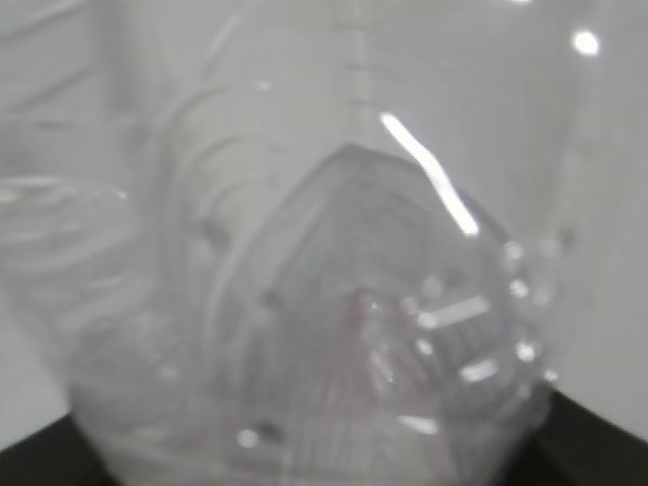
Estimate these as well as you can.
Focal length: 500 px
Q: Which is the far one, the point at <559, 75> or the point at <30, 368>?
A: the point at <559, 75>
Q: Which is the far one, the point at <541, 63> or the point at <44, 383>?
A: the point at <541, 63>
Q: Find the distance between the point at <541, 63> and the point at <44, 383>. (in centimetres) Spell it out.
A: forty-two centimetres
